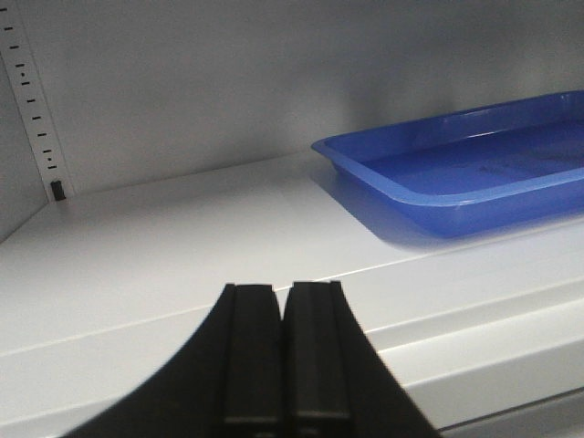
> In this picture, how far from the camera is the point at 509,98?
24.8 in.
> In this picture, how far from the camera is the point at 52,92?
20.5 in.
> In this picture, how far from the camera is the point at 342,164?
14.2 in.
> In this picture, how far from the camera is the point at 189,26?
20.9 in.
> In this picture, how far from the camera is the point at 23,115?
20.4 in.
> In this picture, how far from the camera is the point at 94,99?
20.9 in.
